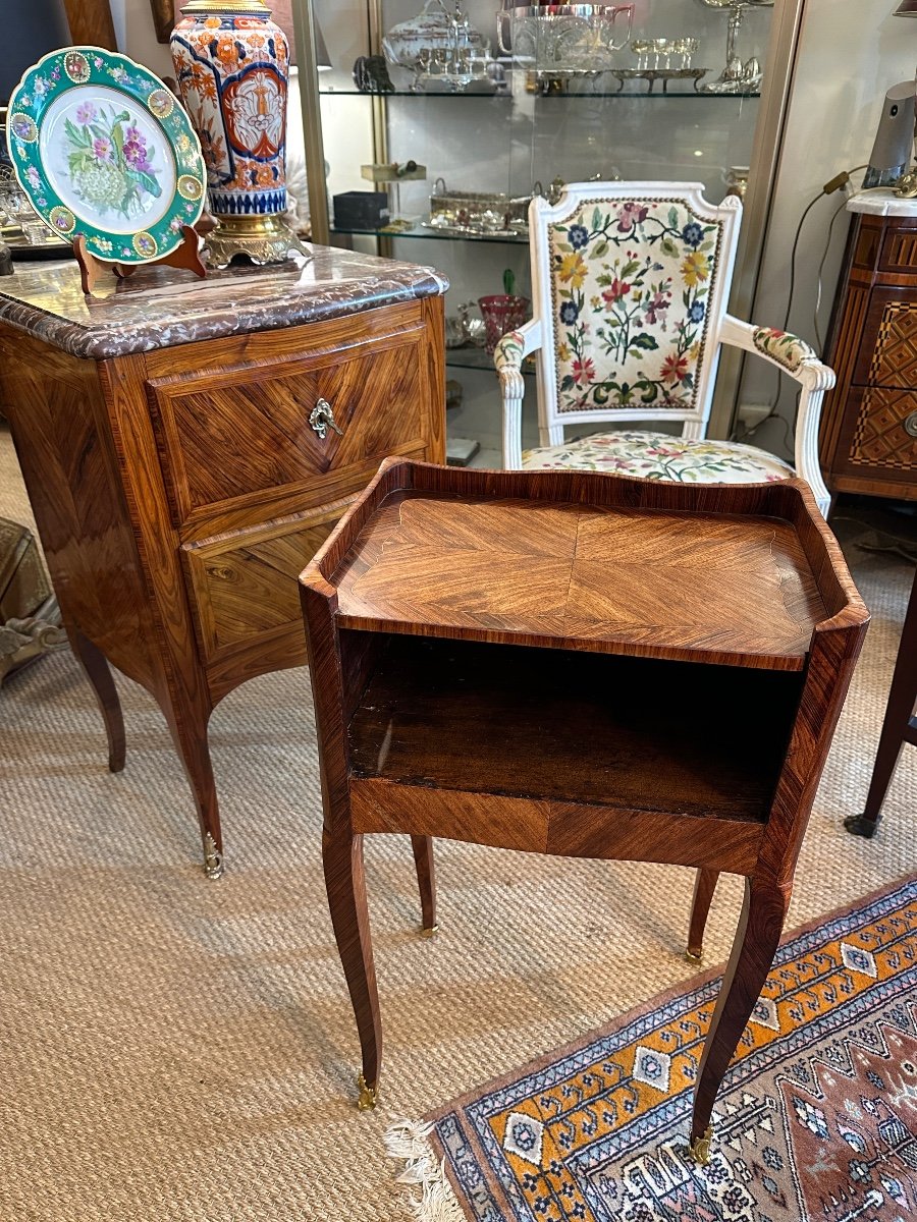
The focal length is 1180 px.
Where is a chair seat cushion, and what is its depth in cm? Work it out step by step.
Position in the image: (661, 459)
Edge pixels: (525, 452), (791, 466)
Span in the image = sqrt((791 - 525)^2 + (466 - 452)^2) = 266 px
Physical span: about 43.1 cm
Depth = focal length * physical span / span in the image = 1180 * 43.1 / 266 = 191.2 cm
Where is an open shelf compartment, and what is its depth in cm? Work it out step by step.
Position in the image: (573, 726)
Edge pixels: (356, 708), (785, 744)
Span in the image = sqrt((785 - 356)^2 + (744 - 708)^2) = 431 px
Physical span: about 43.2 cm
Depth = focal length * physical span / span in the image = 1180 * 43.2 / 431 = 118.3 cm
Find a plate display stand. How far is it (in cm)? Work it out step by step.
Position in the image: (126, 270)
Edge pixels: (79, 267), (200, 253)
Span in the image = sqrt((200 - 79)^2 + (267 - 253)^2) = 122 px
Physical span: about 15.5 cm
Depth = focal length * physical span / span in the image = 1180 * 15.5 / 122 = 149.9 cm
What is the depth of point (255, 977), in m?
1.54
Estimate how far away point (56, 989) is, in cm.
152.8
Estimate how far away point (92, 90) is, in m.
1.42
